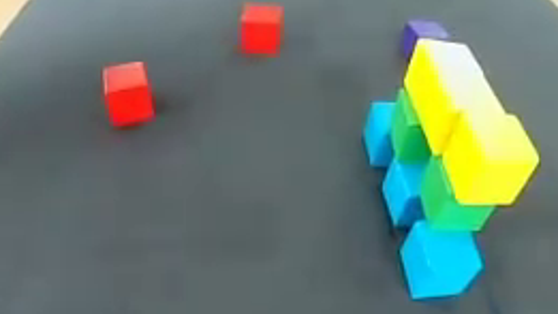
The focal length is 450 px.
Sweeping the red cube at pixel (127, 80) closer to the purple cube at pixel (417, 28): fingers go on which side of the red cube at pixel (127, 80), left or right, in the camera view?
Left
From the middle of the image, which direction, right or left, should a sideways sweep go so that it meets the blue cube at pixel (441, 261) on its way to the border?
Right
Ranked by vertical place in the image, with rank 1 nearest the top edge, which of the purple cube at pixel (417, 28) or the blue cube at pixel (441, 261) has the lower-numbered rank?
The purple cube
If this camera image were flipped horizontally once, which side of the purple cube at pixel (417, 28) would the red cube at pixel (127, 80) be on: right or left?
Right
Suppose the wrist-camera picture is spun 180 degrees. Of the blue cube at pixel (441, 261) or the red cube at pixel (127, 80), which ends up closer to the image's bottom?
The red cube
